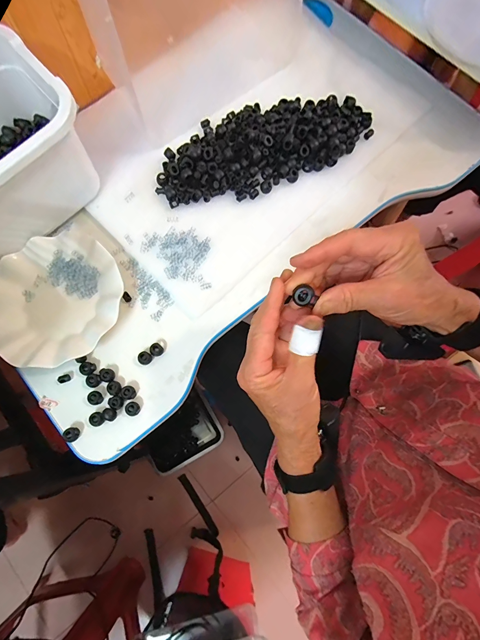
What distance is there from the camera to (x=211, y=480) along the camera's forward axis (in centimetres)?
89.9

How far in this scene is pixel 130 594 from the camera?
721mm

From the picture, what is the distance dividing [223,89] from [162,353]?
0.460 m

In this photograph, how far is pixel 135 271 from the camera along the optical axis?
0.432 metres

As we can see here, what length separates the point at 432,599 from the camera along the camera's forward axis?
0.563 feet

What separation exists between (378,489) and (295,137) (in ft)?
1.563

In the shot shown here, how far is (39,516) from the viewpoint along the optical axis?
898 millimetres

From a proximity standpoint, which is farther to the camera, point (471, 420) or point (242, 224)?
point (242, 224)

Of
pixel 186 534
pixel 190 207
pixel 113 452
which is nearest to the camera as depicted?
pixel 113 452

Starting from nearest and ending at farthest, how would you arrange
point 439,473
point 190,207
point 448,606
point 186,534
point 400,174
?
point 448,606 < point 439,473 < point 190,207 < point 400,174 < point 186,534

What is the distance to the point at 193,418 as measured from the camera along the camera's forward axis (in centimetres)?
93.4

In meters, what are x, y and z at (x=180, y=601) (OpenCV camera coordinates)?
(-0.124, 0.585, 0.523)

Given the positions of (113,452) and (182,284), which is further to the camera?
(182,284)

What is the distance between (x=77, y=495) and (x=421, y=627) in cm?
91.6

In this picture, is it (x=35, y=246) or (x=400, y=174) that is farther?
(x=400, y=174)

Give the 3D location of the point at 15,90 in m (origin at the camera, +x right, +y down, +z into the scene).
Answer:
(-0.312, -0.306, 0.452)

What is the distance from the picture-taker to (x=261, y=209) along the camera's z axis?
467 millimetres

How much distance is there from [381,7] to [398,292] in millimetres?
548

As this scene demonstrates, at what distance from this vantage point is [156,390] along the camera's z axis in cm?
37.0

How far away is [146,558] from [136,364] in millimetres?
821

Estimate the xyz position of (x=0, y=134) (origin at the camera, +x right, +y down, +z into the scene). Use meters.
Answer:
(-0.348, -0.259, 0.463)

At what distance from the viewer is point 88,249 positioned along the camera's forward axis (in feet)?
1.374

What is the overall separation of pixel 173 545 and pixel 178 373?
0.787 meters
